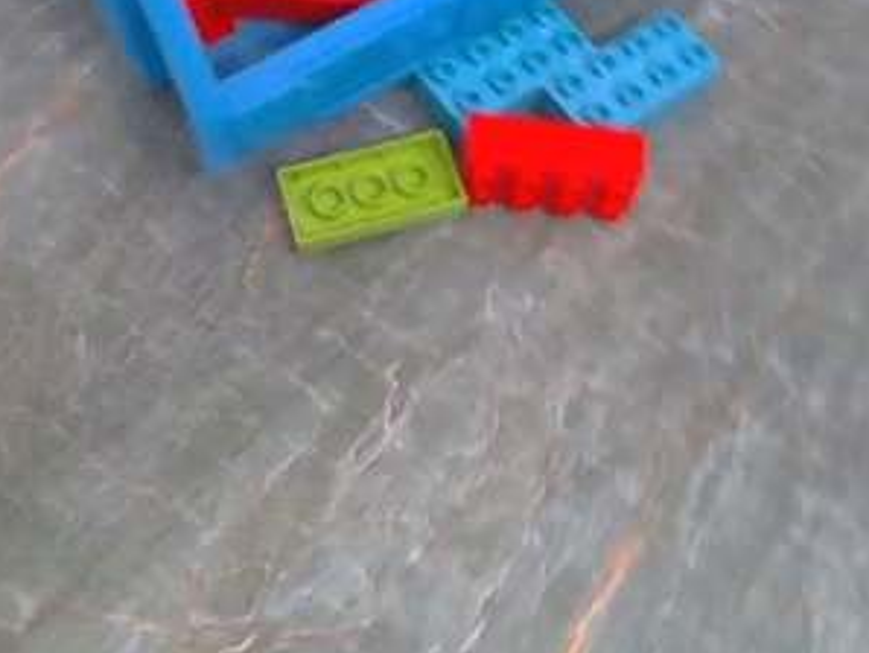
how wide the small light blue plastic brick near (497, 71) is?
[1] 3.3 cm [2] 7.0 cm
1
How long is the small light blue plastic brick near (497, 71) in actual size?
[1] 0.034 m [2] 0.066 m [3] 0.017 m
2
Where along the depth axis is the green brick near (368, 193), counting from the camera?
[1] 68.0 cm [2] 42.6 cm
2
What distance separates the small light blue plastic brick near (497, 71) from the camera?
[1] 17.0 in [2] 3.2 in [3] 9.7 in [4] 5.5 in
1
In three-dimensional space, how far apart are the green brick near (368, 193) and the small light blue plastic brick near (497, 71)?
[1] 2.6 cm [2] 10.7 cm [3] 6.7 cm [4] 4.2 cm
3
